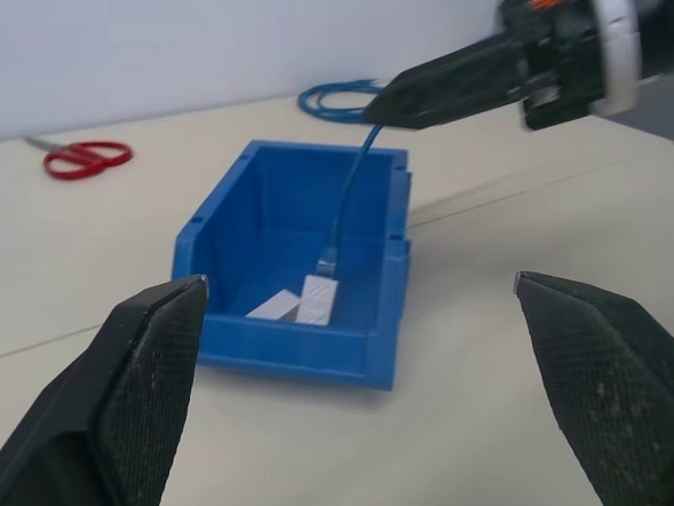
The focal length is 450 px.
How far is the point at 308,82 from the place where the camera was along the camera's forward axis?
2.291 feet

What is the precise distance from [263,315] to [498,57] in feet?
0.59

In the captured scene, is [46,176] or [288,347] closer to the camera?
[288,347]

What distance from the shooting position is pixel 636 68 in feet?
0.62

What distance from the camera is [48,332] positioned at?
0.951ft

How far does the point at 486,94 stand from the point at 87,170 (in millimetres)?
425

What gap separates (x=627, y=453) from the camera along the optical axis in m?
0.07

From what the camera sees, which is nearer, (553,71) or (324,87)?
(553,71)

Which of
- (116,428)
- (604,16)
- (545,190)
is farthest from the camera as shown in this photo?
(545,190)

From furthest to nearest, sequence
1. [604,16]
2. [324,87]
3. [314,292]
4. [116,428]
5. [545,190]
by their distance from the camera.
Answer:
[324,87], [545,190], [314,292], [604,16], [116,428]

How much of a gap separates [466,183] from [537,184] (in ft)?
0.24

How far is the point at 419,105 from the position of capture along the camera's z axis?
0.21 metres

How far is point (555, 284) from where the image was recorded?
90mm

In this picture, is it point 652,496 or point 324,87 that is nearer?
point 652,496

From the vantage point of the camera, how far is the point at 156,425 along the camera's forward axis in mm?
72

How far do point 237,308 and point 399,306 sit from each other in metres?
0.12

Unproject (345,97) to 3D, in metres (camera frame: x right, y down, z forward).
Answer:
(0.012, -0.236, 0.682)

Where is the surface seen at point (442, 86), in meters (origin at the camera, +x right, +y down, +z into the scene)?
(0.049, -0.078, 0.211)

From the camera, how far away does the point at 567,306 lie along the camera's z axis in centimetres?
8.2

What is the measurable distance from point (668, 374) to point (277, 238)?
304 mm

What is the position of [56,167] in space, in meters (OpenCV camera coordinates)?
(-0.310, -0.095, 0.487)

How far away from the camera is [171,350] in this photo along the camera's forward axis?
7.9cm

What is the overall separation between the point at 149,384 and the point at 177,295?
21 mm
